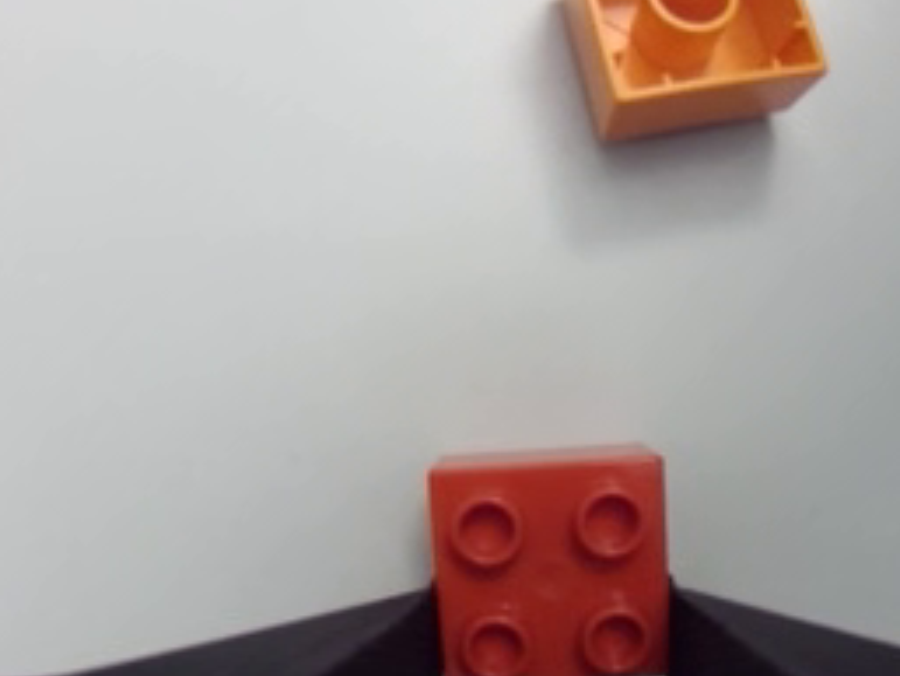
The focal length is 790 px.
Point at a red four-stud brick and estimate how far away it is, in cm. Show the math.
Location: (555, 565)
Endpoints: (430, 574), (668, 563)
Apparent size = sqrt((668 - 430)^2 + (574 - 563)^2) = 238 px
True size: about 3.2 cm
Distance from the camera = focal length * true size / apparent size = 790 * 3.2 / 238 = 10.6 cm
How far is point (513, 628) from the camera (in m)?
0.103
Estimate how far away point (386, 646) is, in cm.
8.0
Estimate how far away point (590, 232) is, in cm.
12.2
